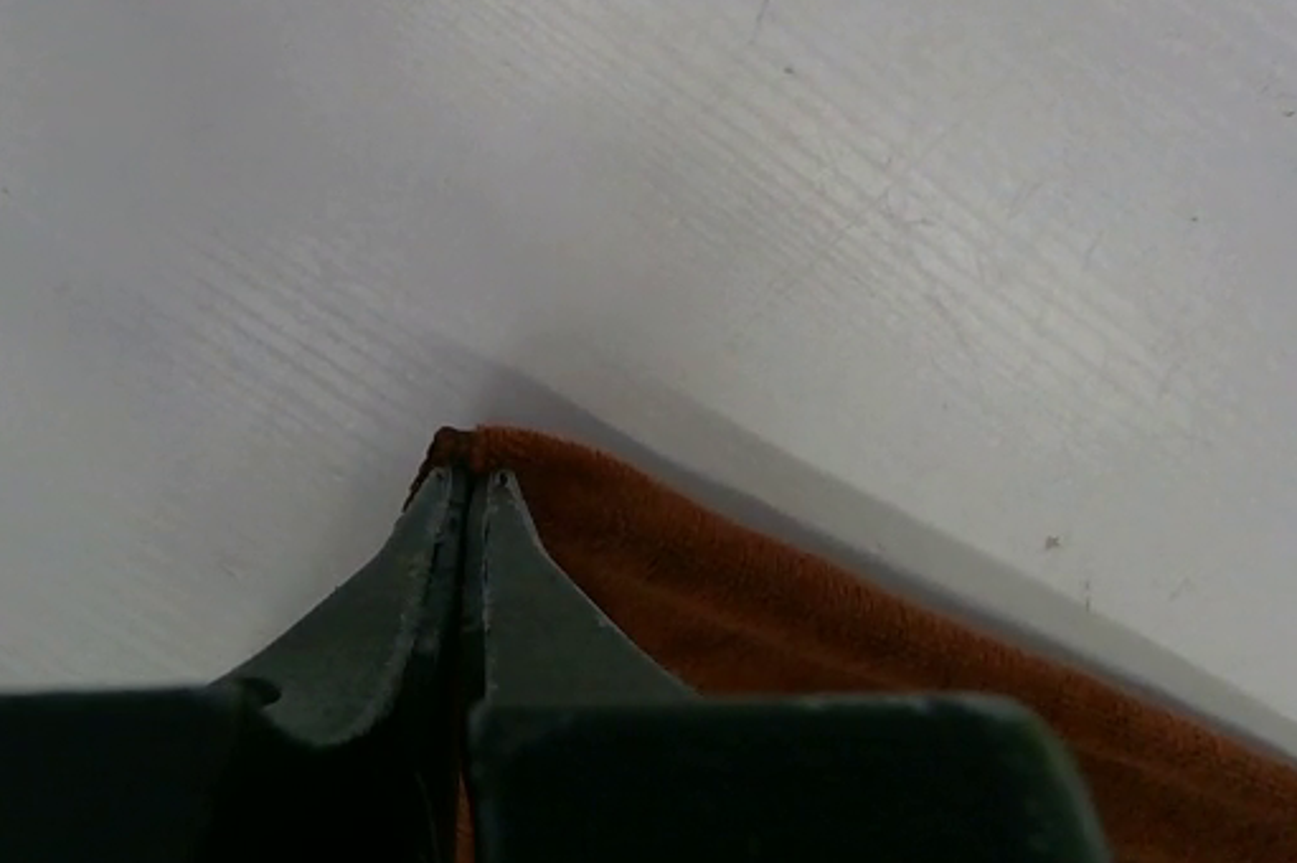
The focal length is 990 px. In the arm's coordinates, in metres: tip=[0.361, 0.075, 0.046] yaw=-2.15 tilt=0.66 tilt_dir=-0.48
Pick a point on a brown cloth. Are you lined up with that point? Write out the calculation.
Brown cloth: pixel (1217, 828)
Spot straight below the gripper: (498, 417)
Error right in the picture ~ 0.133 m
Error up in the picture ~ -0.073 m
Picture right, in the arm's axes = (cos(yaw), sin(yaw)) = (cos(-2.15), sin(-2.15)) = (-0.547, -0.837)
Picture up, in the arm's axes = (-sin(yaw), cos(yaw)) = (0.837, -0.547)
Move = error right * picture right + error up * picture up = 0.133 * (-0.547, -0.837) + (-0.073) * (0.837, -0.547) = (-0.134, -0.071) m
Goal = tip + move = (0.361, 0.075) + (-0.134, -0.071) = (0.227, 0.004) m
Length of the move = sqrt((-0.134)**2 + (-0.071)**2) = 0.152 m
Lined up (within 0.02 m)? 0.152 >= 0.02, so no
